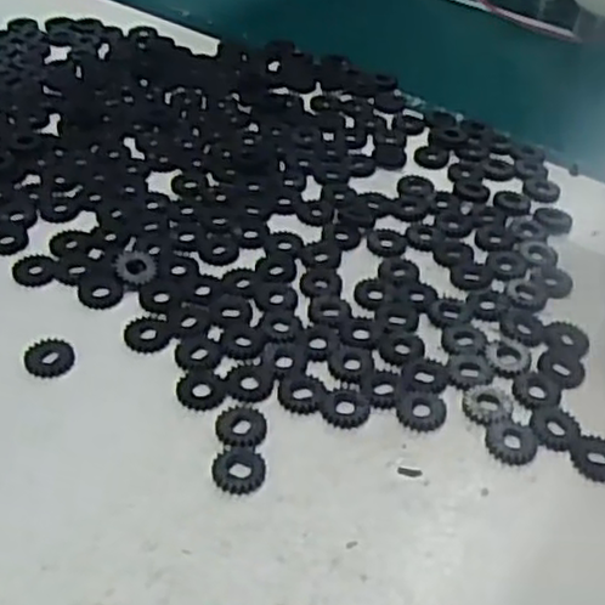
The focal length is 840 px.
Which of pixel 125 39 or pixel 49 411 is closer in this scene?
pixel 49 411

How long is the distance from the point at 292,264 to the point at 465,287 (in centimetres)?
4.5

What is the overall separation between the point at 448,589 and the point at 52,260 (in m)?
0.127

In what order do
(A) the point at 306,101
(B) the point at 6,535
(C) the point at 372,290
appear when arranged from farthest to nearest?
1. (A) the point at 306,101
2. (C) the point at 372,290
3. (B) the point at 6,535

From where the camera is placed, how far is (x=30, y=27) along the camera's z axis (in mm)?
307

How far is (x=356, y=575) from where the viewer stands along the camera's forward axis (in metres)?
0.154

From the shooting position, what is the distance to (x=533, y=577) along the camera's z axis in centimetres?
15.6

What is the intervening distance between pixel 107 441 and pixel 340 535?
0.053m

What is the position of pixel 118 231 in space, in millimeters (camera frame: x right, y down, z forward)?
(-49, -19, 225)

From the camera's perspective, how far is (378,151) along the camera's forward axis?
259mm

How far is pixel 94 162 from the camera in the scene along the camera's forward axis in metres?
0.249

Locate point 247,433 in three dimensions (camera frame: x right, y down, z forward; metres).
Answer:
(-0.012, 0.028, 0.178)

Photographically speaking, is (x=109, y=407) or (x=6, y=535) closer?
(x=6, y=535)

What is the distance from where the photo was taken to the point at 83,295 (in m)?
0.206

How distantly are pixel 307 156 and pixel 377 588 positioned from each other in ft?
0.468

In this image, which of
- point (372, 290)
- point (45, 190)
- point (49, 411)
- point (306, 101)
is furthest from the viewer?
point (306, 101)

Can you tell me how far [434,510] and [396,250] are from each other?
8.1cm

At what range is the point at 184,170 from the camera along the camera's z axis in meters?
0.248

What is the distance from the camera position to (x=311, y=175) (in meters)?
0.248

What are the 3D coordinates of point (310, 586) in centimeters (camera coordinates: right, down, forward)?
(0.1, 5.2, 15.3)

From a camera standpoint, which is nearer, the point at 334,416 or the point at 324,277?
the point at 334,416

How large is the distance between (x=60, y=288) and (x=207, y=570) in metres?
0.087

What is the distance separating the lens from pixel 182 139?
26.0 cm
